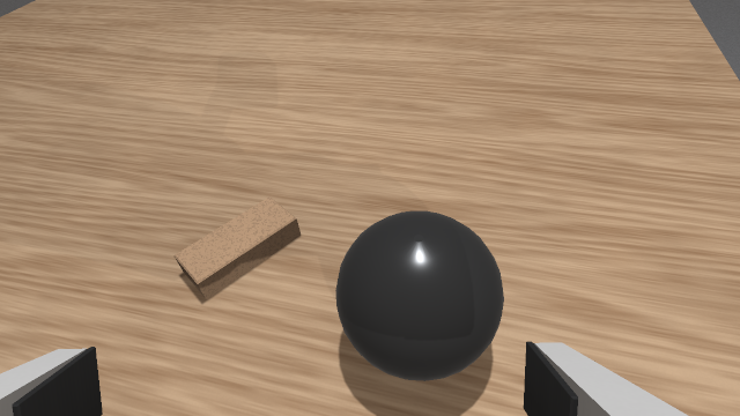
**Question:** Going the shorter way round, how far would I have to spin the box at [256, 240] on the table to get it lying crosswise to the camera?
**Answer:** 44 degrees

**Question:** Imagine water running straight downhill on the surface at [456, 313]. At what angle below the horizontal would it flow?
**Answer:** 50 degrees

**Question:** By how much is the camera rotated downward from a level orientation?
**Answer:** 44 degrees

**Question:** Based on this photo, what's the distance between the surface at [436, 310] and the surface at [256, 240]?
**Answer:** 4.7 in

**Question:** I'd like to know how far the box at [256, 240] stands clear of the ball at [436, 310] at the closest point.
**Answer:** 2.3 in

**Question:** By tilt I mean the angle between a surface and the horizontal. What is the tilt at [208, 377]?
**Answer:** 0 degrees

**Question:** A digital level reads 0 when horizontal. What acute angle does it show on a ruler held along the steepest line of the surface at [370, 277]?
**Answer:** 37 degrees

